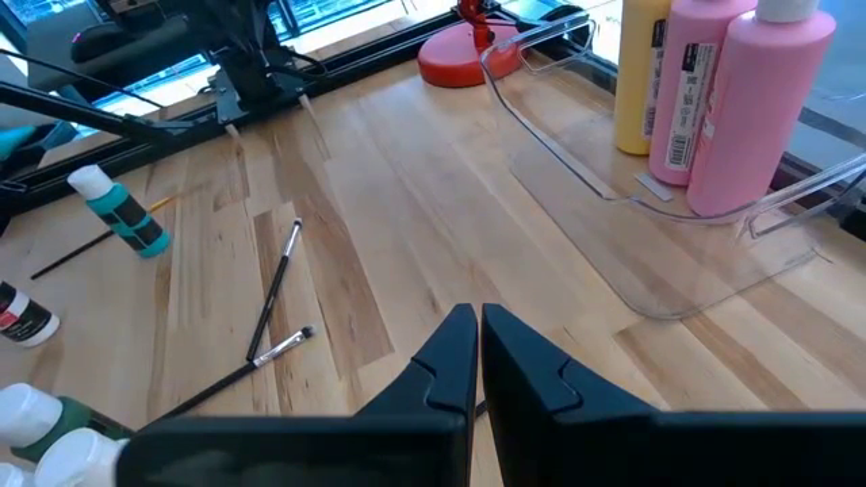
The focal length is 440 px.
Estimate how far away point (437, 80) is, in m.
0.57
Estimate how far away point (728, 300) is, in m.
0.29
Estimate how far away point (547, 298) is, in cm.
31.8
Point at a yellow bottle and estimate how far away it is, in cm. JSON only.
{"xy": [644, 83], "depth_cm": 34.6}
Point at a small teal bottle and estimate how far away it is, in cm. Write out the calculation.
Location: (112, 203)
Edge pixels: (106, 222), (131, 197)
Span in pixels = √((131 - 106)² + (222 - 197)²) = 35 px
Actual span ≈ 3.2 cm
Depth = focal length · actual span / span in pixels = 440 · 3.2 / 35 = 40.2 cm
